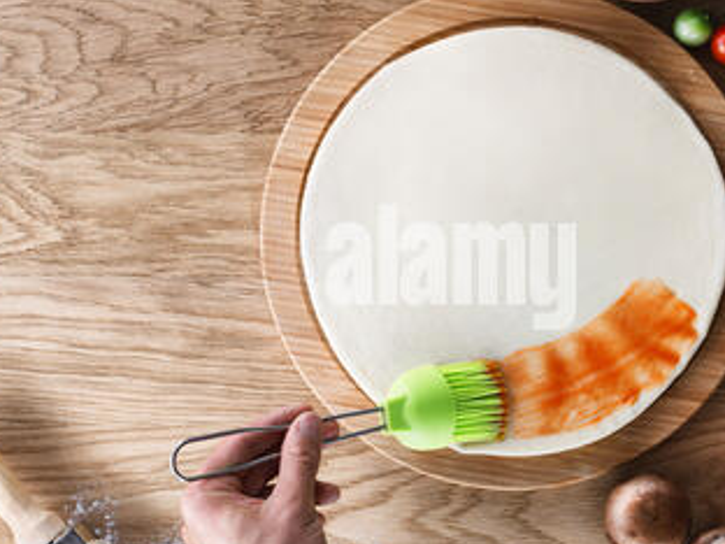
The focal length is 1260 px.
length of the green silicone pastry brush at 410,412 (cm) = 21.6
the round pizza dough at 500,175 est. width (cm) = 28.4
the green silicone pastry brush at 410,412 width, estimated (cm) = 4.9
